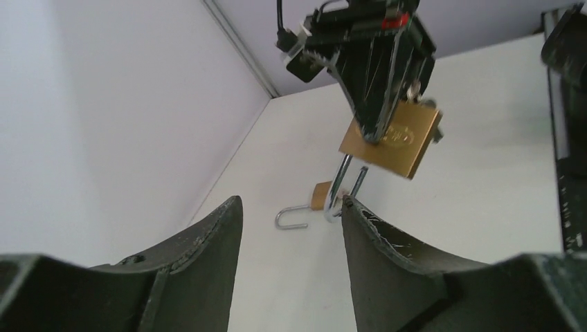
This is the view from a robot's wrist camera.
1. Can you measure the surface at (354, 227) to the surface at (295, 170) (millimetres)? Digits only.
548
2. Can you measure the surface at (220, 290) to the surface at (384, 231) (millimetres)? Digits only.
59
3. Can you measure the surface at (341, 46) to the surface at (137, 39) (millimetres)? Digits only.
638
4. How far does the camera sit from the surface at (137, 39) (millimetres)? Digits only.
694
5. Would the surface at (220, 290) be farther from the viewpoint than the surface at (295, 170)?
No.
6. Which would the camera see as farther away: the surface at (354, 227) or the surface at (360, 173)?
surface at (360, 173)
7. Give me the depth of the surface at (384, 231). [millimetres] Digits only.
97
